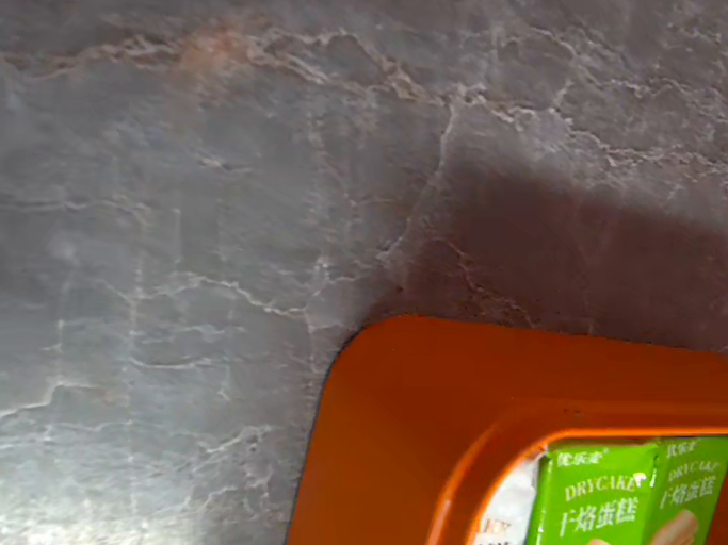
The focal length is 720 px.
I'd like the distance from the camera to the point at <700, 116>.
227 millimetres
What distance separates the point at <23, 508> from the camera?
152 millimetres
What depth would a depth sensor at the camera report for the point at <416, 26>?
169 millimetres
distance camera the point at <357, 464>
165 millimetres
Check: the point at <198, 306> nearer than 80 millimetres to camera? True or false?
false
